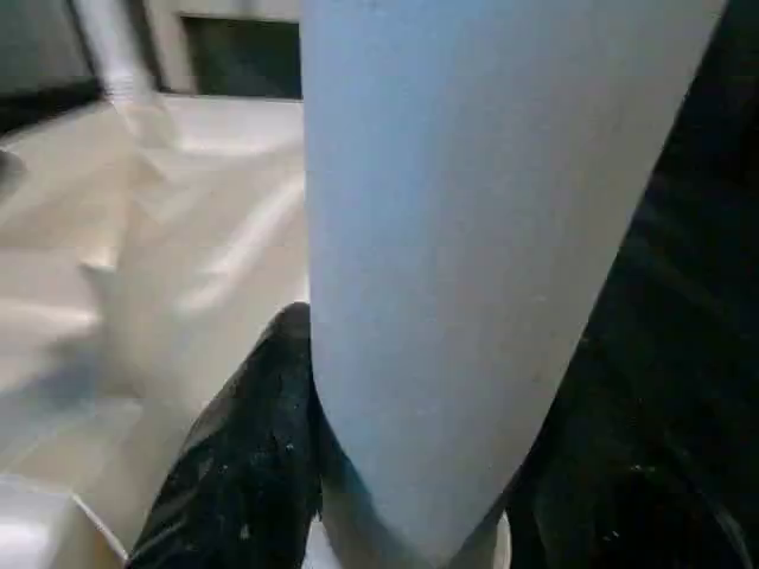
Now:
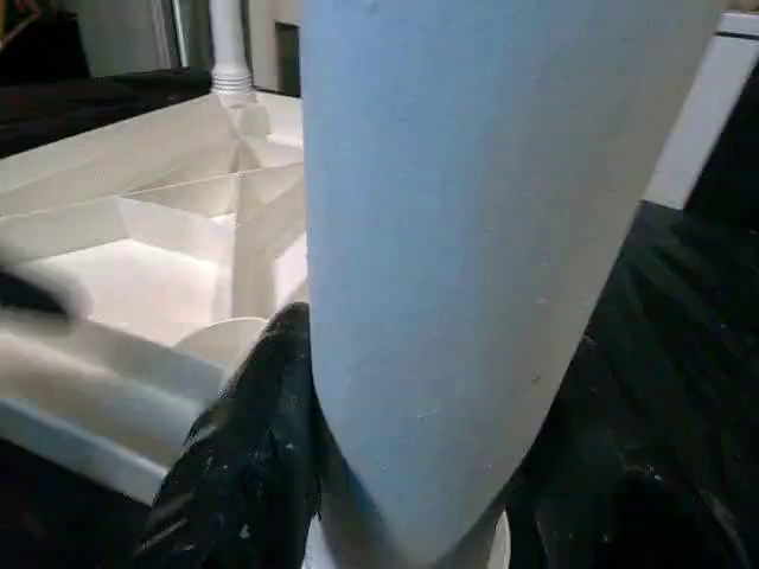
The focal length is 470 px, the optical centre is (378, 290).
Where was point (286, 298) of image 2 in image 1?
[191, 348]
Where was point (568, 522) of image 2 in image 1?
on the gripper
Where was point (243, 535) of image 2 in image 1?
on the gripper
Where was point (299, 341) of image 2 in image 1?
on the gripper
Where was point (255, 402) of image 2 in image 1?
on the gripper
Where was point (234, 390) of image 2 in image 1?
on the gripper
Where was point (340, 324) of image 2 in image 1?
moved
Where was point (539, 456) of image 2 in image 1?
on the gripper
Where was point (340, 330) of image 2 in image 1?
moved
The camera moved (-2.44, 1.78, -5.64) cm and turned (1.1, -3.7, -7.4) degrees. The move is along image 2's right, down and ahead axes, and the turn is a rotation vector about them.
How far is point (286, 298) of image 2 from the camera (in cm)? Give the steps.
Match in image 1: (191, 348)
Lens distortion: small
Without the rotation = (191, 348) rotated by (-1.1, 3.7, 7.4) degrees = (219, 334)
Disparity in x = 219 - 286 = -67 px
Pixels from centre = 219 - 378 = -159 px
Depth = (focal length * move right - pixels from centre * move ahead) / disparity = (470 * (-2.44) - (-159) * (-5.64)) / (-67) = (-1146.8 - 896.76) / (-67) = -2043.56 / (-67) = 30.5 cm
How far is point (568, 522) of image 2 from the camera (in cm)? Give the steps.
Match in image 1: it moves with the camera, so can't triangulate
Estimated depth ≈ 6.8 cm
